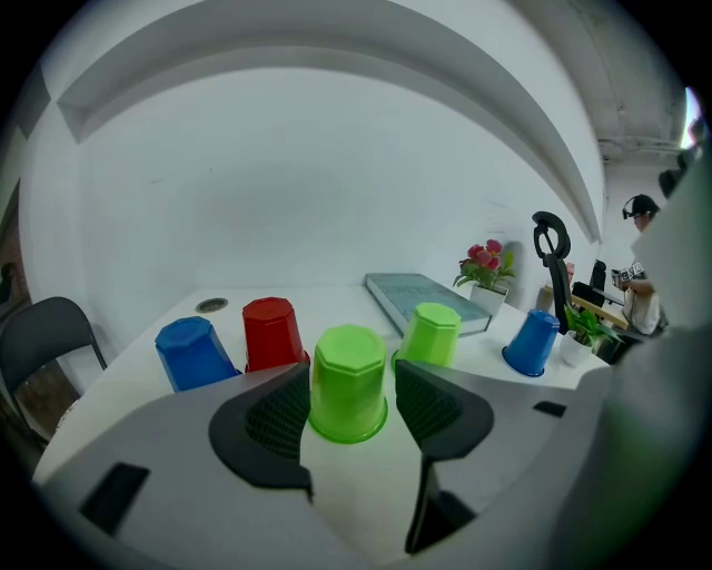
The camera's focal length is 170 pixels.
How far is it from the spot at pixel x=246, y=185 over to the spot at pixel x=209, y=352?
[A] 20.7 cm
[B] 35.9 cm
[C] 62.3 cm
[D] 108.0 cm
B

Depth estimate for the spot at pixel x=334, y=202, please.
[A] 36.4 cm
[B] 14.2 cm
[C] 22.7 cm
A

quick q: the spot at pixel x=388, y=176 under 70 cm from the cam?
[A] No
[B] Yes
B

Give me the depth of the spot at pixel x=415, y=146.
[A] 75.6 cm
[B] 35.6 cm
B

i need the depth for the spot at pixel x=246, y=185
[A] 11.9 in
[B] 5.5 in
A

